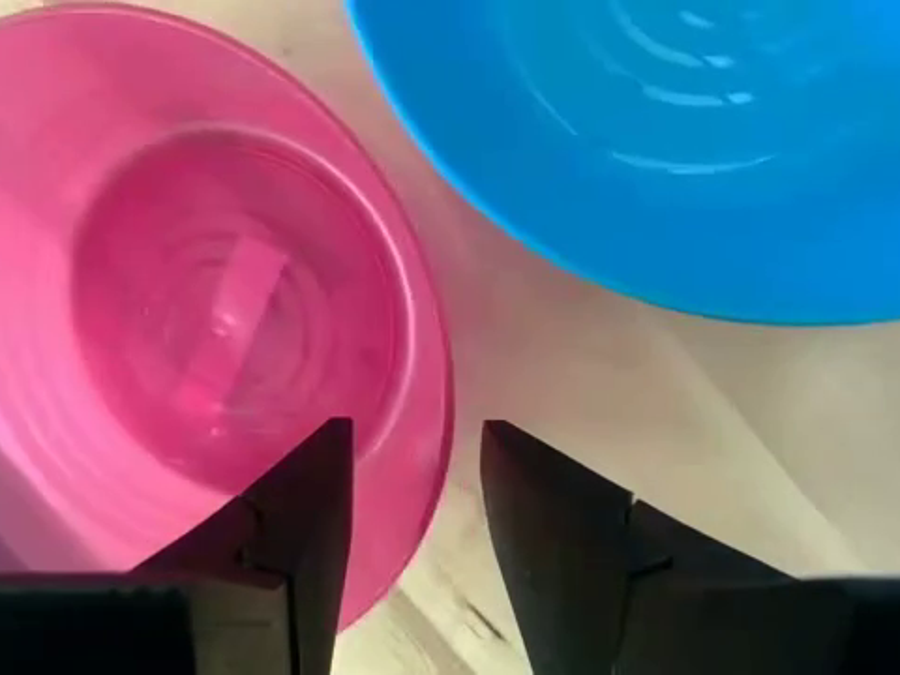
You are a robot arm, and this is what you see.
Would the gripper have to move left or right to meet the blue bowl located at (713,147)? Right
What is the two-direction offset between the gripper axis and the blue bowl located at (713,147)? 5 centimetres right, 5 centimetres up
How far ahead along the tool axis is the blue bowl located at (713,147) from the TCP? 2 centimetres
